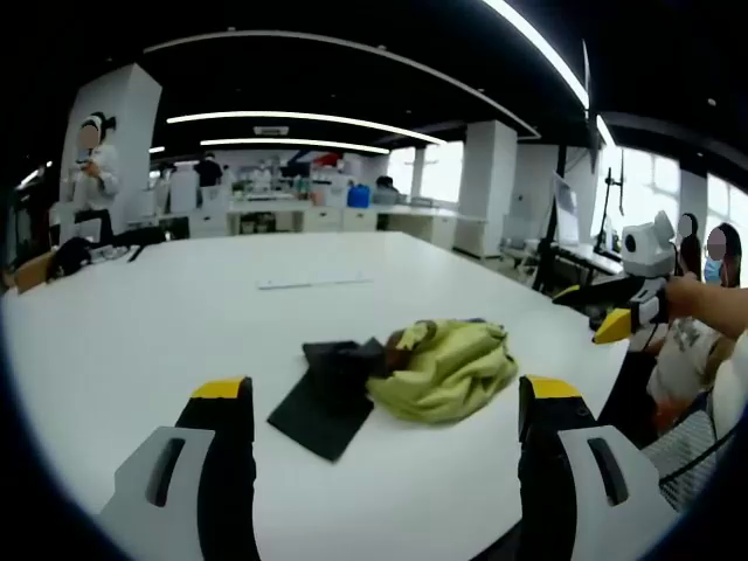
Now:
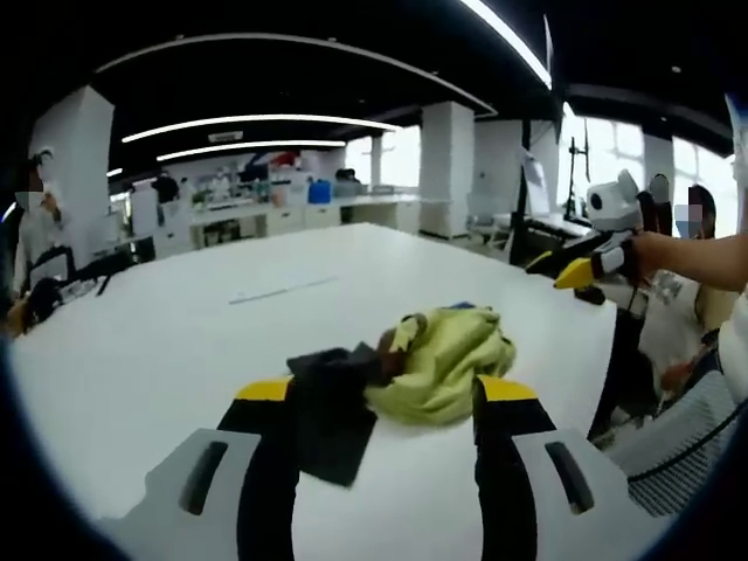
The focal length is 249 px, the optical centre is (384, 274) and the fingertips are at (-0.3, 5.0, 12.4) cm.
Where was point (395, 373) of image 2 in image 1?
[397, 368]
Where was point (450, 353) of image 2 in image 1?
[451, 359]
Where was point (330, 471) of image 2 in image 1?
[321, 446]
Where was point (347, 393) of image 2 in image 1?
[353, 380]
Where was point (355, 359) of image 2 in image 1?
[364, 351]
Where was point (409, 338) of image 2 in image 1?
[416, 339]
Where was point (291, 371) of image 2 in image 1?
[305, 355]
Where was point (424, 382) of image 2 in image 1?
[423, 381]
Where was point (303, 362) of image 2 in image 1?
[317, 349]
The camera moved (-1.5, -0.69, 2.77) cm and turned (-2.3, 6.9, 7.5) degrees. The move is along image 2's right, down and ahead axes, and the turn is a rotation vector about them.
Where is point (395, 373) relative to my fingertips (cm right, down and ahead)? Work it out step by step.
Same point in image 1: (397, 368)
Lens distortion: too large to triangulate
Depth by eye ≈ 23.0 cm
Right of the camera ≈ 1.0 cm
Down from the camera ≈ 9.7 cm
Offset = (right, down, depth) − fingertips = (1.0, 9.7, 23.0) − (-0.3, 5.0, 12.4) = (1.3, 4.7, 10.6) cm
Between the fingers? no
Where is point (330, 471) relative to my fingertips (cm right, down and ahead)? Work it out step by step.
Same point in image 1: (321, 446)
Lens distortion: too large to triangulate
Depth by eye ≈ 16.3 cm
Right of the camera ≈ -4.8 cm
Down from the camera ≈ 17.3 cm
Offset = (right, down, depth) − fingertips = (-4.8, 17.3, 16.3) − (-0.3, 5.0, 12.4) = (-4.5, 12.3, 3.9) cm
Between the fingers? no
